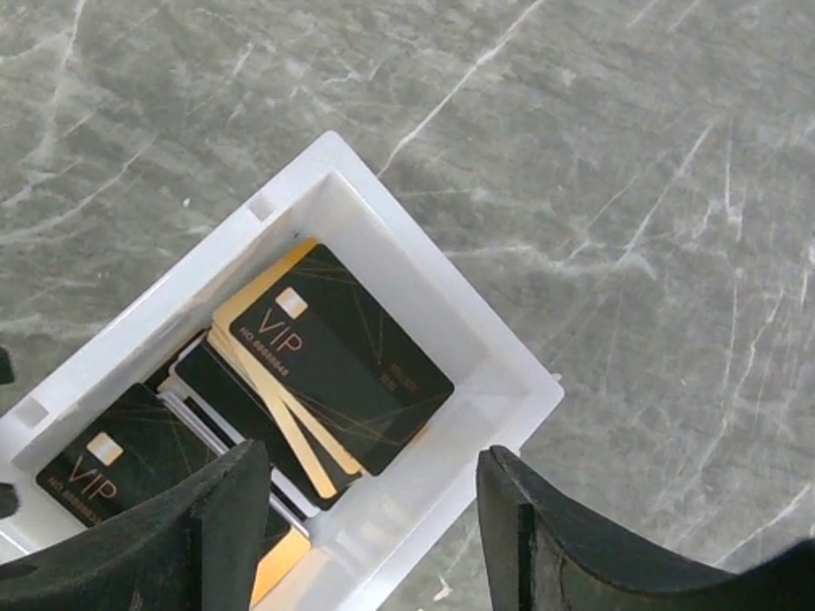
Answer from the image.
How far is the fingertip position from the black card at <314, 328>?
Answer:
Approx. 0.115 meters.
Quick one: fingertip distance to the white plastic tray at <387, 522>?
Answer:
Approx. 0.085 meters.
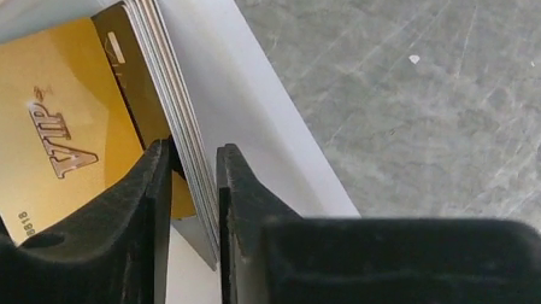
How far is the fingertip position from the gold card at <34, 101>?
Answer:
Approx. 0.057 meters.
